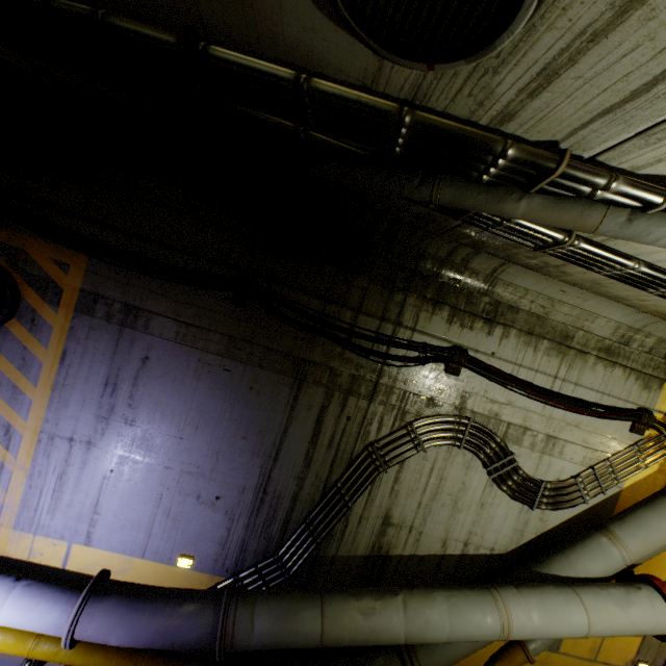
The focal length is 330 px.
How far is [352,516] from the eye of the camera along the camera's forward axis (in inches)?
184

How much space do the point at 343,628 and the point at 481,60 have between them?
4744 mm

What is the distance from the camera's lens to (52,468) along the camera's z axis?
14.0 feet

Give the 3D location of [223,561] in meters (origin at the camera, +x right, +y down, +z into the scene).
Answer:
(-1.50, 3.13, 4.56)

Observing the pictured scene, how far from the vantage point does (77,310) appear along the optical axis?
4.11 metres

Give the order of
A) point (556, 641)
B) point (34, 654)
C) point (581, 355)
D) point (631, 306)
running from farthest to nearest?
point (556, 641) > point (581, 355) > point (631, 306) > point (34, 654)

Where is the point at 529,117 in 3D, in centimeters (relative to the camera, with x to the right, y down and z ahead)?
(101, -112, 172)

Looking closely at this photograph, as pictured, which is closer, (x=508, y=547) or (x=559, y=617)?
(x=559, y=617)

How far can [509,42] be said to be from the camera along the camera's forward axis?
1363 mm

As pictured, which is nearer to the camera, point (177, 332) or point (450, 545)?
point (177, 332)

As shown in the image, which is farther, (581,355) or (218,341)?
(581,355)

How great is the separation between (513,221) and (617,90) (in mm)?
1339

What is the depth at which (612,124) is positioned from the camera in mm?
1598

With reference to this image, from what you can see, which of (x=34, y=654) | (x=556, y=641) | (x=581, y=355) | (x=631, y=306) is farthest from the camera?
(x=556, y=641)

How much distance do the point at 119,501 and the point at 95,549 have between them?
74 cm

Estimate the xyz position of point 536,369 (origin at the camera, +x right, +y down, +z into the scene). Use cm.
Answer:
(288, 52, 472)

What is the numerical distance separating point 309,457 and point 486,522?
2.80 m

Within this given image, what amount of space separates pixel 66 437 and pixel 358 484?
12.6 ft

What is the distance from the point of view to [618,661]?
5289mm

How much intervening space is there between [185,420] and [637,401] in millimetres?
6433

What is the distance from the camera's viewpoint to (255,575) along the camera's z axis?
179 inches

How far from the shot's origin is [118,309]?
13.6ft

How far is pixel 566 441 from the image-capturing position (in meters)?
4.86
